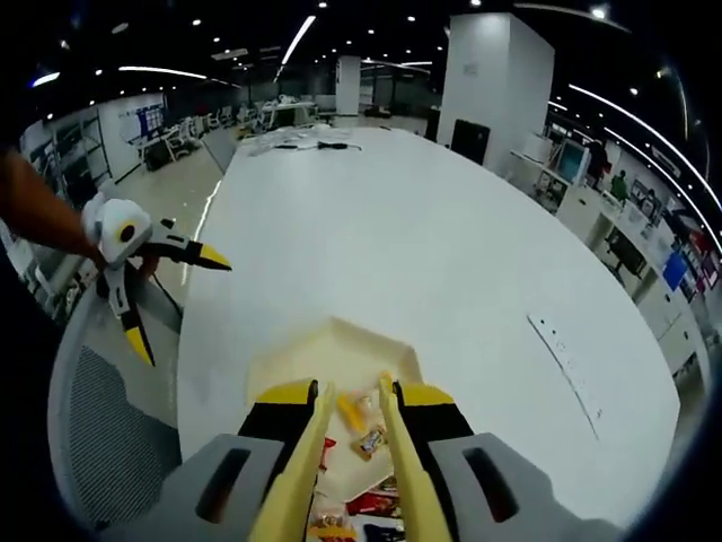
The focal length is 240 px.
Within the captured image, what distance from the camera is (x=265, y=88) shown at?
4156 mm

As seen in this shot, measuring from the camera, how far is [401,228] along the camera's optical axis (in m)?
0.520

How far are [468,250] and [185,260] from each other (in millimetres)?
524

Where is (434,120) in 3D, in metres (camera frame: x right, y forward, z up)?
(1.124, 2.767, 2.256)

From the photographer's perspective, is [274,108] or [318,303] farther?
[274,108]

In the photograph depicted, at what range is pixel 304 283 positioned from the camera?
38.7cm

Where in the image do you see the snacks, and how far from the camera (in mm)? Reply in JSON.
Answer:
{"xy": [360, 424], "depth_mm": 223}

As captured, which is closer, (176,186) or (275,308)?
(275,308)

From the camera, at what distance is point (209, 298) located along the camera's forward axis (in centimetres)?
35.2

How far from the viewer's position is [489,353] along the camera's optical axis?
0.998 feet

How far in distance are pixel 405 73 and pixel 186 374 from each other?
609.4 cm

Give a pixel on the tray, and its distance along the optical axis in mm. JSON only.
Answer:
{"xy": [306, 350], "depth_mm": 288}

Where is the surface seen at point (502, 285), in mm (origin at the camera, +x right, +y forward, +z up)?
(288, 409, -16)

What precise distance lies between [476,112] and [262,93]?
198.22 inches

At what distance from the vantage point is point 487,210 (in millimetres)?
638

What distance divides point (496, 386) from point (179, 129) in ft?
21.349

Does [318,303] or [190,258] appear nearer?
[190,258]

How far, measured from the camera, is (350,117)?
4.803 m

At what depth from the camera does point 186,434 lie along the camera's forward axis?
19.3 centimetres
